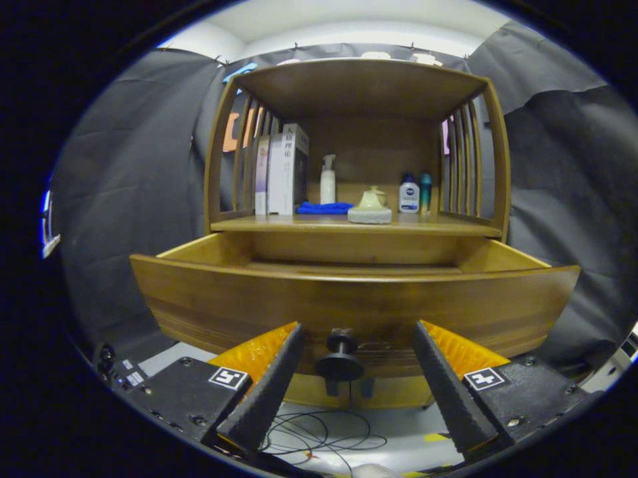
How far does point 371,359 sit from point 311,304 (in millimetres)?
78

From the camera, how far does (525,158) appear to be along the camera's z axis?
53.3cm

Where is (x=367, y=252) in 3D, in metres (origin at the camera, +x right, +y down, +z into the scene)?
(0.106, 0.034, 0.460)

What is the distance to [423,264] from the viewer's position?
44.2cm

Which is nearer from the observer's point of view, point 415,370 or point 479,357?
point 479,357

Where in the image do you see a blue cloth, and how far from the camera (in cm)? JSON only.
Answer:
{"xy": [324, 208], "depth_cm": 52.4}

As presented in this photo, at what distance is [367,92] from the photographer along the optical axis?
0.404 m

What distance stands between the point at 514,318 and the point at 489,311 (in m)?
0.041

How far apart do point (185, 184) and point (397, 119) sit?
117.1cm

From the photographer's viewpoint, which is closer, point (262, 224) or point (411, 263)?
point (262, 224)

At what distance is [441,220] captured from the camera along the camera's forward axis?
0.400 m

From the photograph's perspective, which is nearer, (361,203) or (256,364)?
(256,364)

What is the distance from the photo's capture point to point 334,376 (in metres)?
0.113

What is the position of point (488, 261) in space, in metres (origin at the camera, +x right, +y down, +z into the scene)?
(0.278, 0.044, 0.273)

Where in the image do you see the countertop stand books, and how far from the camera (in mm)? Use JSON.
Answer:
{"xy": [284, 171], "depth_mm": 502}

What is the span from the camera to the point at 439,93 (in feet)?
1.081

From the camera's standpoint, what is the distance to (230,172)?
104.2 centimetres

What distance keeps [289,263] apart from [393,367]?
372mm

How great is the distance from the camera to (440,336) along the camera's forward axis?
10.4 cm

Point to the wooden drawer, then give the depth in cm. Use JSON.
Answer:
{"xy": [357, 299], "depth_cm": 13.9}

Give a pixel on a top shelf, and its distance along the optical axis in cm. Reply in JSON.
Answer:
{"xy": [363, 83], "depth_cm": 35.7}

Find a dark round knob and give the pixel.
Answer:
(341,358)

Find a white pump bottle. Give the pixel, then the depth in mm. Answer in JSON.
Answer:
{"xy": [328, 179], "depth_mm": 605}
